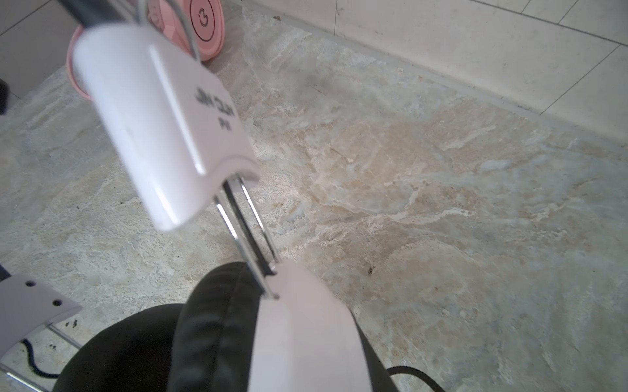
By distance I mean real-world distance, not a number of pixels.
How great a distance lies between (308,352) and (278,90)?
340 millimetres

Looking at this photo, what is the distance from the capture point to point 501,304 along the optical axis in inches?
8.52

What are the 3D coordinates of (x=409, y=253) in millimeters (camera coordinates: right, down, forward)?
(115, 43, 238)

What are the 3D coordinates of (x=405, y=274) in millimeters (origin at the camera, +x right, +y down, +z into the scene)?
(108, 63, 231)

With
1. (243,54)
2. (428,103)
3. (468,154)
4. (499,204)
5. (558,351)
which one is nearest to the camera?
(558,351)

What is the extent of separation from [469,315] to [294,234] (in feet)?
0.62

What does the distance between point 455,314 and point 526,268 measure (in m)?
0.09

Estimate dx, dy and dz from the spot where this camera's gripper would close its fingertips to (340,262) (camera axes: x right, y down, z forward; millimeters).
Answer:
(42, 2, 146)

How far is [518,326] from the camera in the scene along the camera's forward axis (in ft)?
0.69

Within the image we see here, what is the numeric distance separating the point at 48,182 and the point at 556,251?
2.038 feet

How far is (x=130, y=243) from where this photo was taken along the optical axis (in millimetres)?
264

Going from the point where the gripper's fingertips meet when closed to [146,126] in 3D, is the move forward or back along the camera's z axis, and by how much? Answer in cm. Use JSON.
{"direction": "back", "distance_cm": 4.7}

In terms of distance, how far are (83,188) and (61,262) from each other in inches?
3.60

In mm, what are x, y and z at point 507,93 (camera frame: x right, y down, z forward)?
(288, -156, 311)

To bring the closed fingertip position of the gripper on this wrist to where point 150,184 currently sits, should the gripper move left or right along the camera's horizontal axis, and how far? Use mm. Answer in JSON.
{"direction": "left", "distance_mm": 32}

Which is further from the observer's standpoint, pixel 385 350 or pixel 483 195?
pixel 483 195

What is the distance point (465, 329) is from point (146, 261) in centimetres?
34.4

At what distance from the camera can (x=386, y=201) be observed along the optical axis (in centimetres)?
26.0

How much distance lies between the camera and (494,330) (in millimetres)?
210

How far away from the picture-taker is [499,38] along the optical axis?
0.910 feet

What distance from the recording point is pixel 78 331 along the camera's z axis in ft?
0.77

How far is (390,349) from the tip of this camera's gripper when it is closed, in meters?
0.16

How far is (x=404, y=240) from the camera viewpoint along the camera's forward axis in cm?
24.3

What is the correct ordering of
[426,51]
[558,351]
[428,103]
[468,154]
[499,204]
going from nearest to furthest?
1. [558,351]
2. [499,204]
3. [468,154]
4. [428,103]
5. [426,51]

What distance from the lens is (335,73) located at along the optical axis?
0.33 m

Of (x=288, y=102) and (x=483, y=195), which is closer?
(x=483, y=195)

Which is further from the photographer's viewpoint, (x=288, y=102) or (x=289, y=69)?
(x=289, y=69)
